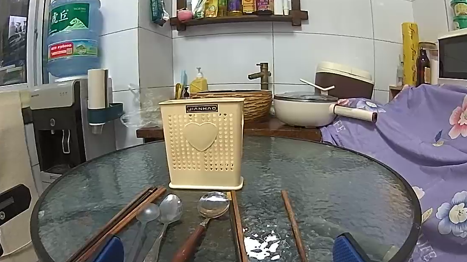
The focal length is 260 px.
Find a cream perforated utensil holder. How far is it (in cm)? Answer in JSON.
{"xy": [202, 130], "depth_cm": 43.1}
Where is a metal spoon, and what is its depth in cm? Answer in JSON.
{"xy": [172, 206], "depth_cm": 36.1}
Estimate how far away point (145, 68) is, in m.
1.171
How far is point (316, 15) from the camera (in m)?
1.243
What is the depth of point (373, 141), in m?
0.849
